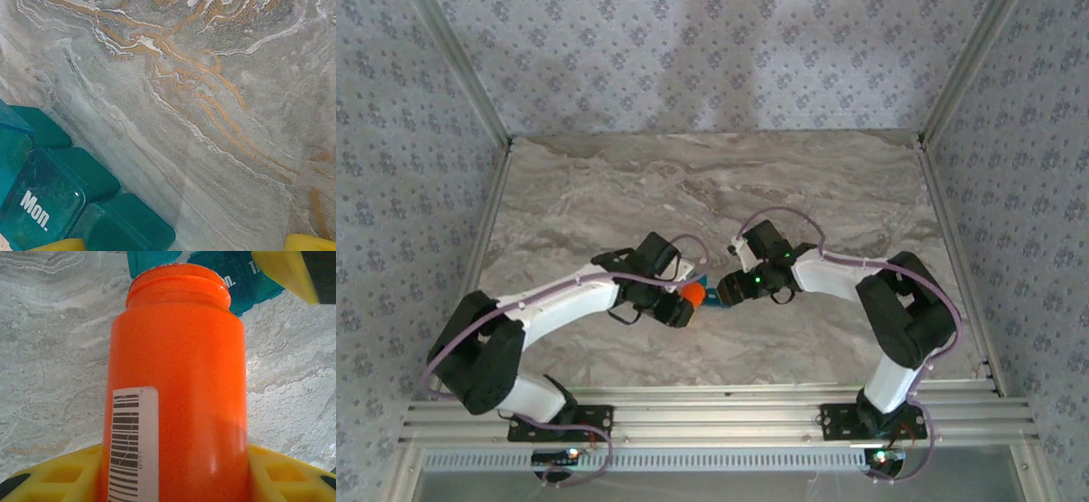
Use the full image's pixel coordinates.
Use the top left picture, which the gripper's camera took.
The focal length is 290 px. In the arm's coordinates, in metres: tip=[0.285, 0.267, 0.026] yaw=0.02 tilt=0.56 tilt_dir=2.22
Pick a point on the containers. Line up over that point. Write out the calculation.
Containers: pixel (56, 199)
Spot straight below the gripper: (197, 237)
Gap right in the image ≈ -0.040 m
Gap up in the image ≈ 0.017 m
Image right, in the arm's axes = (cos(yaw), sin(yaw)) = (cos(0.02), sin(0.02)) = (1.000, 0.020)
Image up, in the arm's axes = (-sin(yaw), cos(yaw)) = (-0.020, 1.000)
Move = gap right × image right + gap up × image up = -0.040 × (1.000, 0.020) + 0.017 × (-0.020, 1.000) = (-0.040, 0.016) m
New position = tip + move = (0.285, 0.267) + (-0.040, 0.016) = (0.245, 0.283) m
Distance to move = √((-0.040)² + 0.016²) = 0.043 m
Lined up to begin with (within 0.02 m)? 0.043 ≥ 0.02, so no
